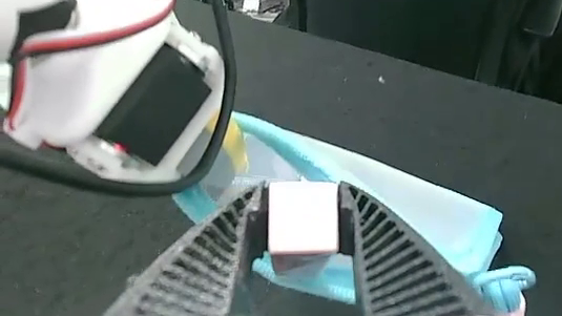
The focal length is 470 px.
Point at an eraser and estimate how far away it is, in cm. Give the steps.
Pixel: (304, 227)
Edges: (303, 181), (303, 255)
Size in pixels = 255 - 181 = 74 px
Real size ≈ 1.9 cm
Distance from the camera = focal length * real size / size in pixels = 470 * 1.9 / 74 = 12.1 cm
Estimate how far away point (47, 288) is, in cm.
28.8
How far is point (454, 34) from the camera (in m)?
0.74
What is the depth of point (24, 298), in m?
0.28
